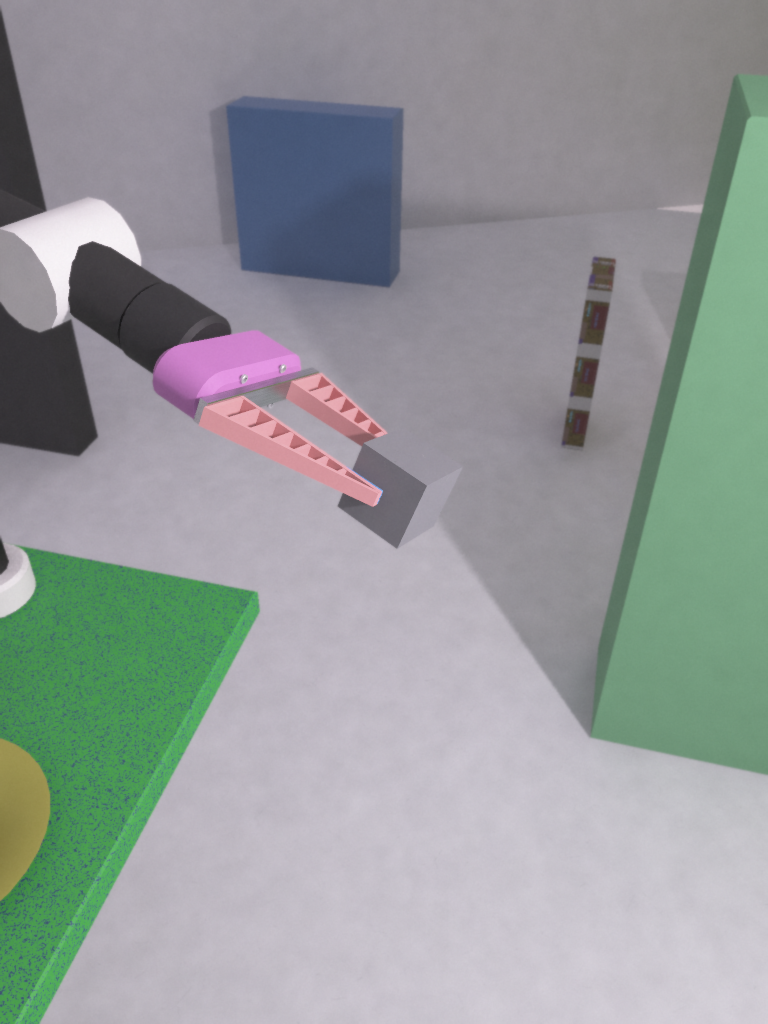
Input: What depth does the camera see the cube @ (403, 486) at? Give it in m. Roughly is fine.
Output: 0.4 meters.
Input: Report the depth value at the spot at (347, 799). Give it in m. Roughly is fine.
Output: 1.7 meters.
Input: what's the real distance the spot at (370, 410) to the spot at (273, 346)
Give it in m. Roughly is fine.
Output: 2.4 meters.
Input: How far apart are the cube @ (403, 486) and the spot at (347, 799) in real space, point to point? Give it in m. Roughly is fine.
Output: 1.4 meters.
Input: Camera distance of the spot at (656, 983)? Give it in m. Roughly is fine.
Output: 1.4 meters.
